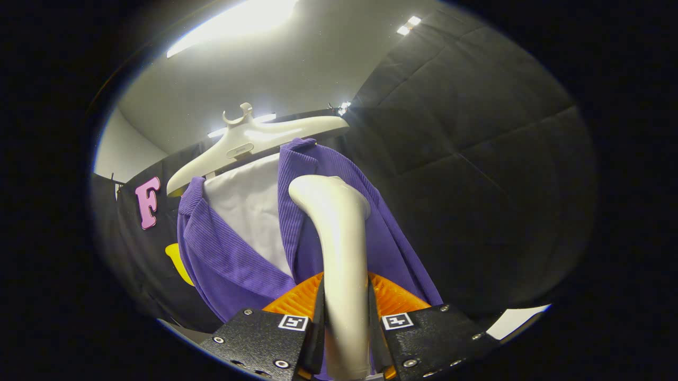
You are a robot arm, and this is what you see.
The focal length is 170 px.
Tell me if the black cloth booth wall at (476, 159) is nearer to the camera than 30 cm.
nope
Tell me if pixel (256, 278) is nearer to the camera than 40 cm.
yep
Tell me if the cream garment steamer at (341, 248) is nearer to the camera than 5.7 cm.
nope
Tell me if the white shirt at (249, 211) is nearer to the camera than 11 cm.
nope
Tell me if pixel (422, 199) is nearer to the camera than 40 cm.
nope
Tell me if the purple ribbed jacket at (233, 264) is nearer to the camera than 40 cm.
yep
